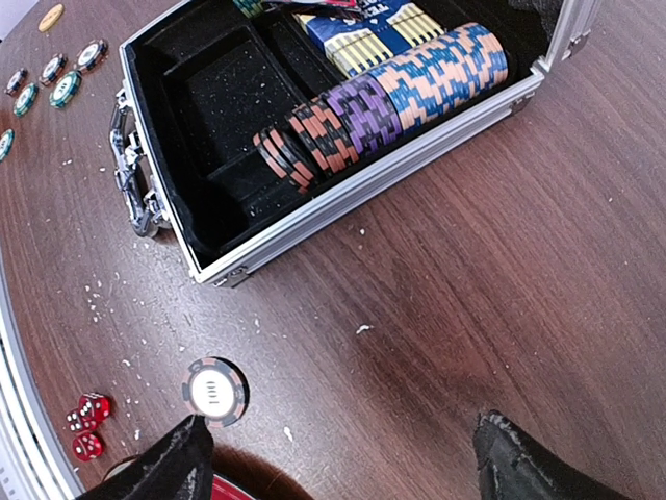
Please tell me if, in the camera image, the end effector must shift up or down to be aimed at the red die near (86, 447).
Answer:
Down.
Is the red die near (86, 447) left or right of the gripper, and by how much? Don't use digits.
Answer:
Left by seventeen centimetres.
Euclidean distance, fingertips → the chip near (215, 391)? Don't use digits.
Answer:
Eleven centimetres.
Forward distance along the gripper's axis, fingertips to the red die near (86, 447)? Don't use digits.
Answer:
Four centimetres.
